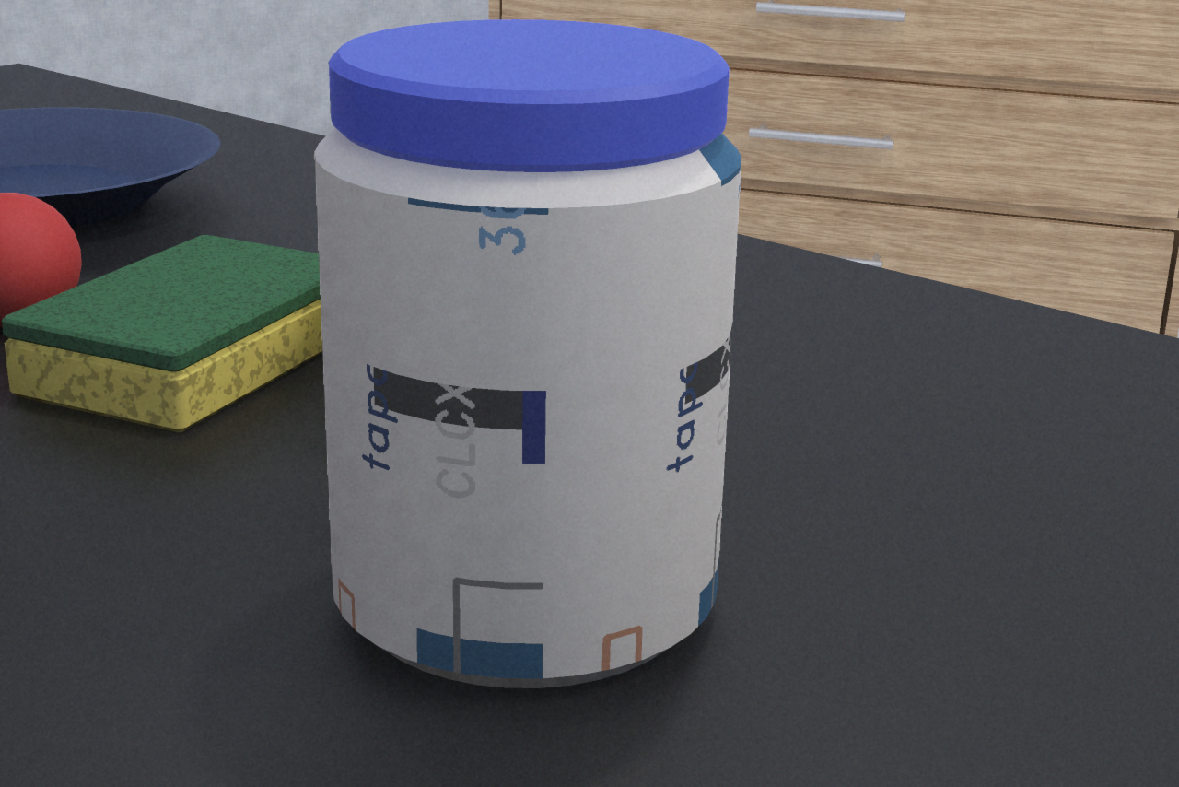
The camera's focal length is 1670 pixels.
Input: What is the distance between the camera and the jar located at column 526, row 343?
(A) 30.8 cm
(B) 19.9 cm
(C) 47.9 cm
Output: A
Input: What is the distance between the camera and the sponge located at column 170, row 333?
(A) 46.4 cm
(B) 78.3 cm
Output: A
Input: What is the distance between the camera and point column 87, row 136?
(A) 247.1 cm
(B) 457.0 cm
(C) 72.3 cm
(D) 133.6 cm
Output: C
